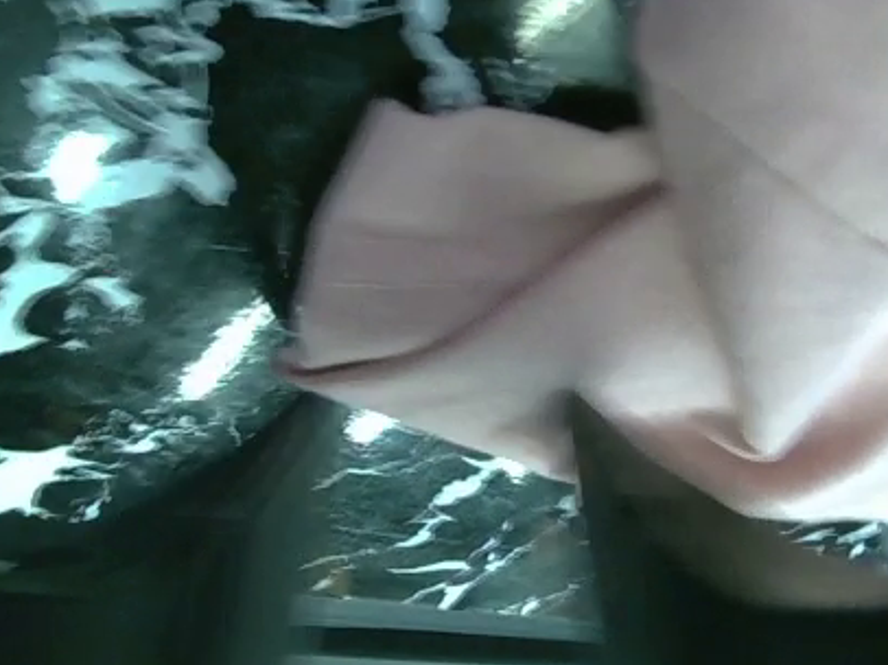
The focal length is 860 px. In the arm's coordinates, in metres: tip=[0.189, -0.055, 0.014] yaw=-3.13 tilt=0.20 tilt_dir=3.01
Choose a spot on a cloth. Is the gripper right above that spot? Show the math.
Cloth: at (849, 287)
Where the gripper would land: (445, 405)
Offset right in the picture ~ 0.052 m
Offset up in the picture ~ 0.039 m
Picture right, in the arm's axes = (cos(yaw), sin(yaw)) = (cos(-3.13), sin(-3.13)) = (-1.000, -0.012)
Picture up, in the arm's axes = (-sin(yaw), cos(yaw)) = (0.012, -1.000)
Move = offset right * picture right + offset up * picture up = 0.052 * (-1.000, -0.012) + 0.039 * (0.012, -1.000) = (-0.052, -0.040) m
Target = tip + move = (0.189, -0.055) + (-0.052, -0.040) = (0.137, -0.095) m
Distance to move = sqrt((-0.052)**2 + (-0.040)**2) = 0.066 m
Lined up (within 0.02 m)? 0.066 >= 0.02, so no
